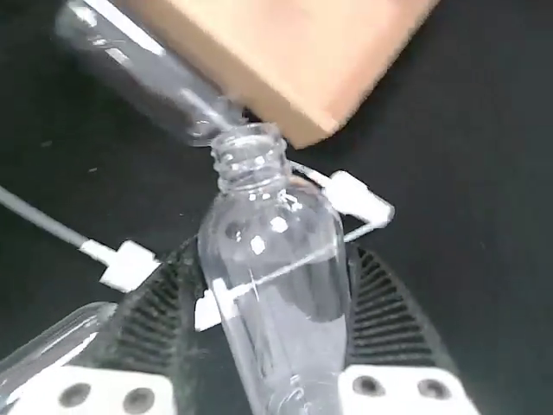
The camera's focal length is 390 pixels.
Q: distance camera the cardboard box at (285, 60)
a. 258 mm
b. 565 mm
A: a.
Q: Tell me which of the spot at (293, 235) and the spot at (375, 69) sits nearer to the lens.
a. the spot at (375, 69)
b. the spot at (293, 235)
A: b.
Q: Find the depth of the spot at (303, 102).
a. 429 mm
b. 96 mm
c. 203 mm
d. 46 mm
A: c.
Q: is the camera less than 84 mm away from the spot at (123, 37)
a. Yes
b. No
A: b.
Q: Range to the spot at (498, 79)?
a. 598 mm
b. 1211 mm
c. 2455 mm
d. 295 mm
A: d.
